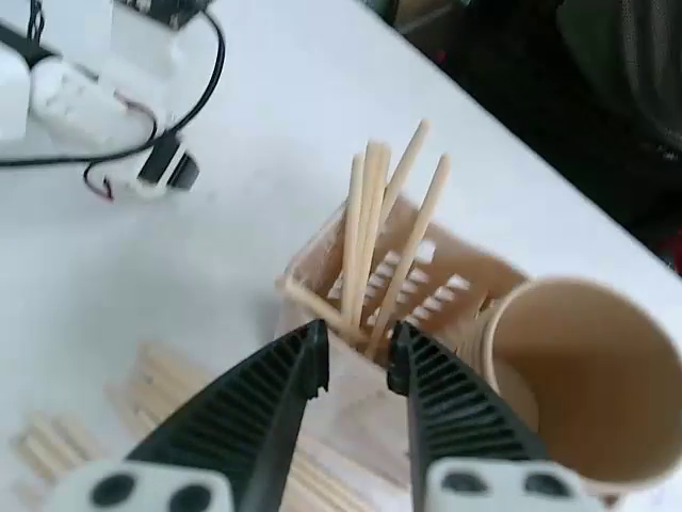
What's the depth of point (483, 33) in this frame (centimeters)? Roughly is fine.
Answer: 64 centimeters
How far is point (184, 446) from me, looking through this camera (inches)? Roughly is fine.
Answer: 3 inches
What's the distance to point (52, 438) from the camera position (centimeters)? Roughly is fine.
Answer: 27 centimeters
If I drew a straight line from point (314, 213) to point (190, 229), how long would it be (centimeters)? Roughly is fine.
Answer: 9 centimeters
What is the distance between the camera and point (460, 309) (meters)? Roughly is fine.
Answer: 0.24 meters
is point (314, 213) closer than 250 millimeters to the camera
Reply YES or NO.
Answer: NO
